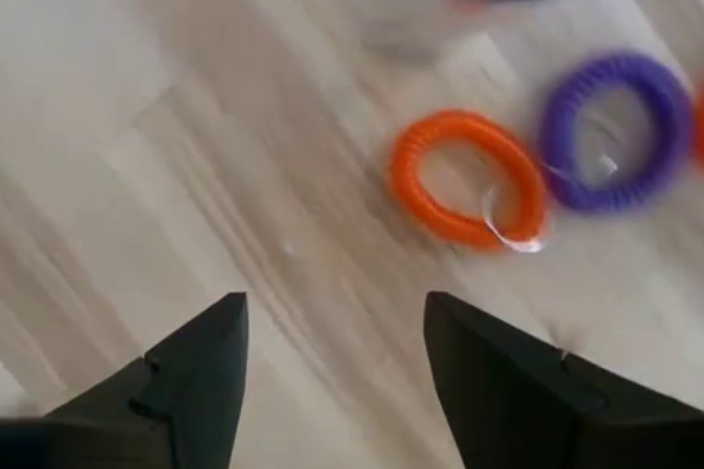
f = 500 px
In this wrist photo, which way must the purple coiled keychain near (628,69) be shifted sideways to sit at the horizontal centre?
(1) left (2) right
1
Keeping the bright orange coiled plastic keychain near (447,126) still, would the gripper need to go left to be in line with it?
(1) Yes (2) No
2
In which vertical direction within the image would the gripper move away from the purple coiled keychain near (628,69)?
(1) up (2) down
2
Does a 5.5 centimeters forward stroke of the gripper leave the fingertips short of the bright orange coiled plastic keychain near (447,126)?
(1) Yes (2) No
1
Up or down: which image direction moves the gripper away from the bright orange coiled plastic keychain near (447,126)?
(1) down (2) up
1
